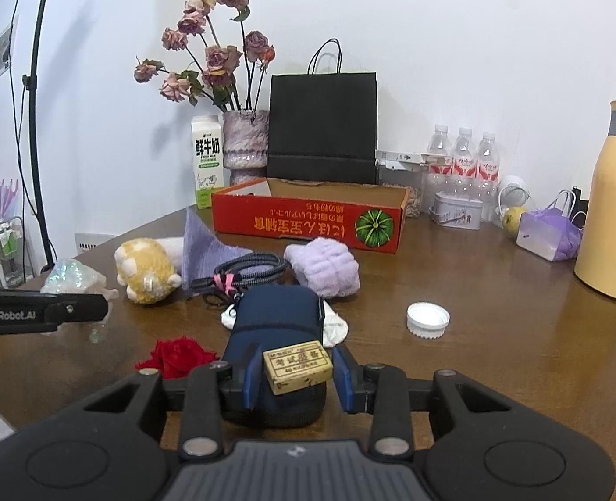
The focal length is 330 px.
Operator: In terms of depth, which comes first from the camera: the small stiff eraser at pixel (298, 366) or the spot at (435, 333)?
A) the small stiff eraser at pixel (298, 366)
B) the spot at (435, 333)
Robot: A) the small stiff eraser at pixel (298, 366)
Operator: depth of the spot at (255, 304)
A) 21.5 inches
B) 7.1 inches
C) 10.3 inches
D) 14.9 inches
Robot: C) 10.3 inches
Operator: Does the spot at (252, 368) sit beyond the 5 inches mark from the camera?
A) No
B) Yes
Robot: A) No
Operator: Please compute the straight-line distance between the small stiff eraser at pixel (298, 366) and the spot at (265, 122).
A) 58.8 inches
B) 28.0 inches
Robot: B) 28.0 inches
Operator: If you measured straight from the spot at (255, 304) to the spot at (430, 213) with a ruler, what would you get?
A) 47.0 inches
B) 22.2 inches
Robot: B) 22.2 inches
